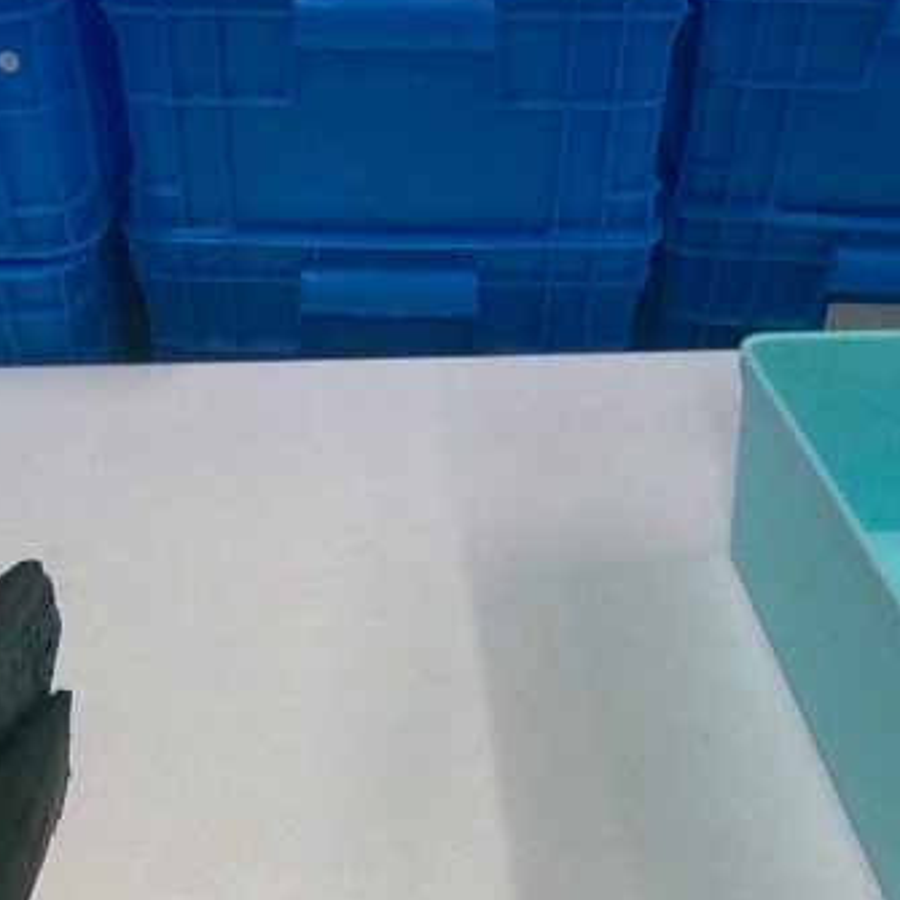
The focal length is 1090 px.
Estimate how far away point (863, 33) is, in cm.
60.3
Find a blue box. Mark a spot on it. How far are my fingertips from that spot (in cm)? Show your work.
Where the fingertips would meet: pixel (509, 579), depth ≈ 10.0 cm
Blue box: pixel (431, 87), depth ≈ 58.0 cm
Forward = object depth − fingertip depth = 58.0 − 10.0 = 48.0 cm
Right of the fingertips ≈ 0.0 cm
Down from the fingertips ≈ -15.4 cm
Distance = √(forward² + right² + down²) = √(48.0² + 0.0² + (-15.4)²) = 50.4 cm
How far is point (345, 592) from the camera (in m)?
0.45
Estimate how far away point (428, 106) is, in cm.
58.6
